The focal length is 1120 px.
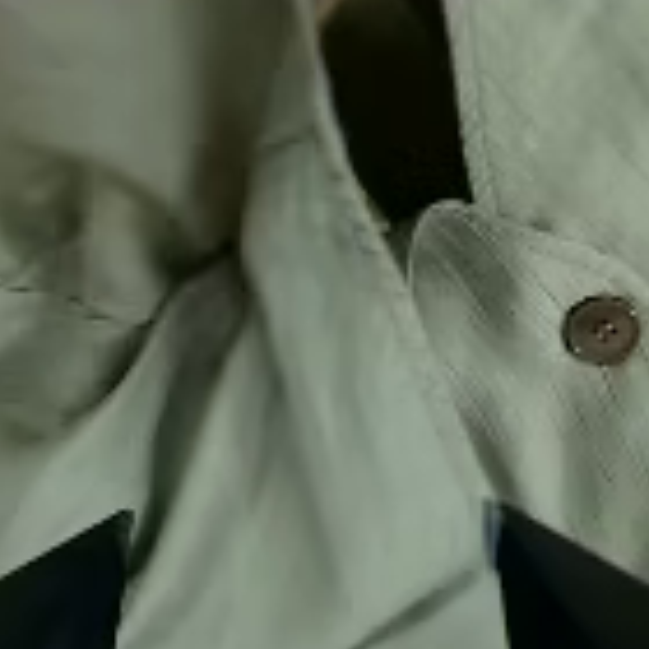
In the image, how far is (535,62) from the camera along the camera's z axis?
321mm

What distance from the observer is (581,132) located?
32.5 cm

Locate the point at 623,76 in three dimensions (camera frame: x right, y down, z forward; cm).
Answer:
(8.6, -7.1, 32.7)

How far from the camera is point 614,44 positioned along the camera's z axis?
32.6 centimetres

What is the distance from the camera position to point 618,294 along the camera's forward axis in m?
0.326

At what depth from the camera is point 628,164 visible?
1.072 ft

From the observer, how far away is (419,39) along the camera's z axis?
0.318 metres

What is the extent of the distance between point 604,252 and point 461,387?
58 mm

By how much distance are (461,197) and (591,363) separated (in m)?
0.061

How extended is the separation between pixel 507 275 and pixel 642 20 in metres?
0.083

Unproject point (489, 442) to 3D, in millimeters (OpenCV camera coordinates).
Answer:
(46, 33, 315)

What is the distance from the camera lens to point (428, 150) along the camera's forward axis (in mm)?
318

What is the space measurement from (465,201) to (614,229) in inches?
1.76

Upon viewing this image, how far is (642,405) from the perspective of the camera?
32.9cm

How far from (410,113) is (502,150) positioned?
28 millimetres

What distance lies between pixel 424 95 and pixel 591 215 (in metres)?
0.059

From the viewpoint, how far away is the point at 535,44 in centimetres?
32.1

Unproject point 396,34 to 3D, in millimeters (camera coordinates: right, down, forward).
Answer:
(20, -81, 317)
